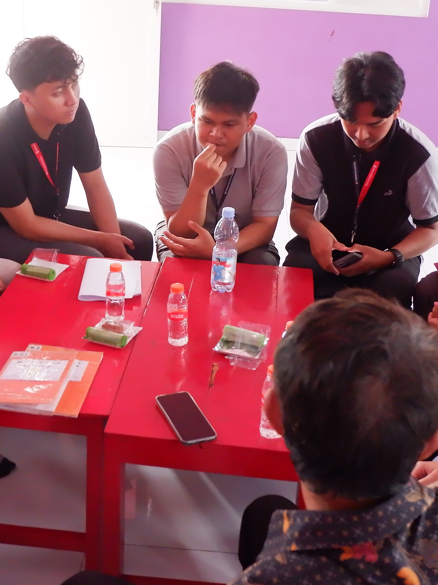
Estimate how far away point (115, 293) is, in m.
2.078
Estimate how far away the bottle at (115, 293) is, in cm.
210.3
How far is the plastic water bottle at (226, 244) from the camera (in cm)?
213.2
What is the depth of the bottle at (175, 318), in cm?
187.9
